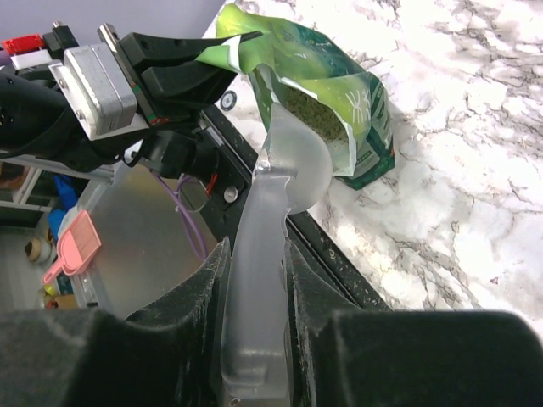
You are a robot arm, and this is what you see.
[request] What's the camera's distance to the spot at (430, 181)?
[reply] Depth: 0.404 meters.
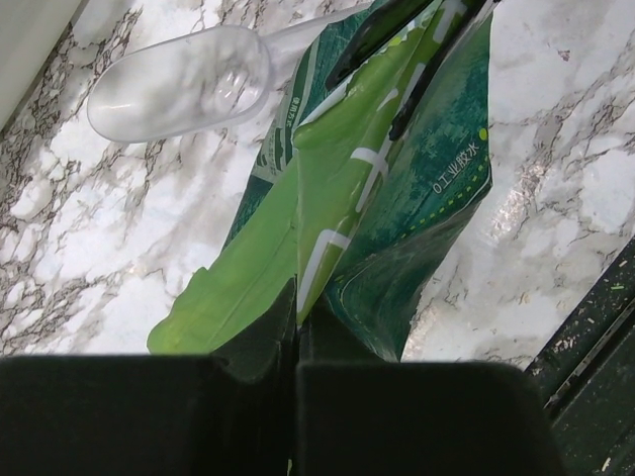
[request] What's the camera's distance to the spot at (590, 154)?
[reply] Depth: 0.260 meters.
